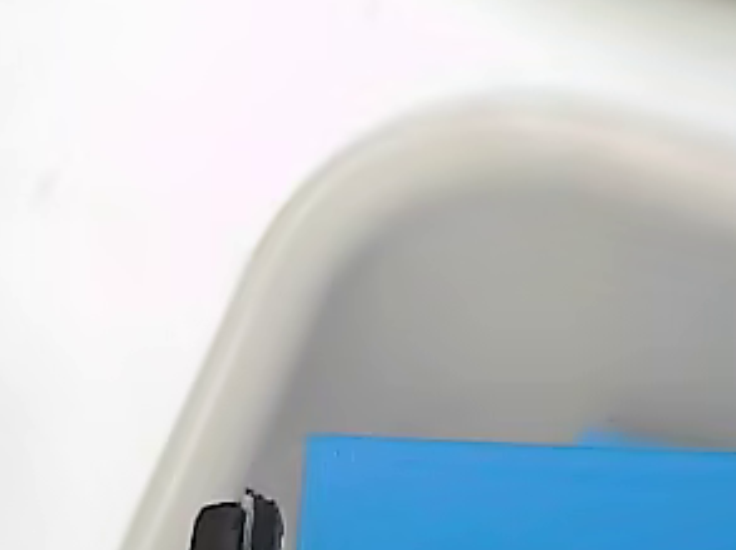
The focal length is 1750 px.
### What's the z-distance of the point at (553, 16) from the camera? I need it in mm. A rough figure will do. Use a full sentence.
Measured from the camera, the point at (553, 16) is 356 millimeters away.

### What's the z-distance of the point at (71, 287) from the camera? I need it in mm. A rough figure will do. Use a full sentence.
Measured from the camera, the point at (71, 287) is 333 millimeters away.

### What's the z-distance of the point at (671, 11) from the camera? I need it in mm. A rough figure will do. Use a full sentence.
Measured from the camera, the point at (671, 11) is 354 millimeters away.

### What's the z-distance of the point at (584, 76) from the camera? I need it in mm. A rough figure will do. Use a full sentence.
Measured from the camera, the point at (584, 76) is 349 millimeters away.

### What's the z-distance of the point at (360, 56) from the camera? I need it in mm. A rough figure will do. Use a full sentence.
Measured from the camera, the point at (360, 56) is 355 millimeters away.

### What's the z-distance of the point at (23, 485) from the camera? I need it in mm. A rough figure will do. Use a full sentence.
Measured from the camera, the point at (23, 485) is 311 millimeters away.

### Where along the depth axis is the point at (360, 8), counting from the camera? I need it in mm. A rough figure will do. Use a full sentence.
The point at (360, 8) appears at a camera distance of 360 millimeters.

